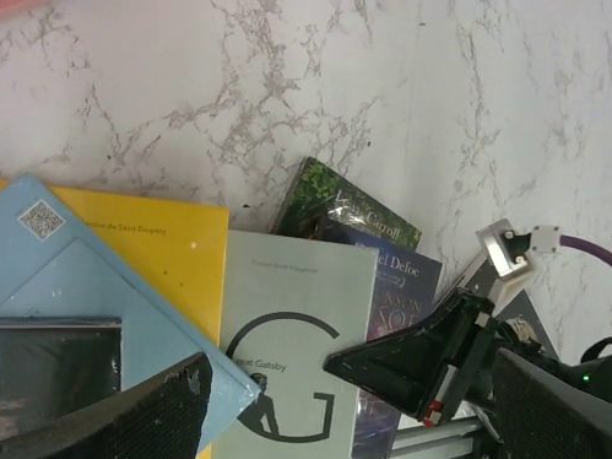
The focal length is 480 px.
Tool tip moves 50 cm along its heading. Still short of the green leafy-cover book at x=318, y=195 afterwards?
nope
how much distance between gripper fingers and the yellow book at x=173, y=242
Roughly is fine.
25 cm
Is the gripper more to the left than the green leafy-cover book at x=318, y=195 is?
nope
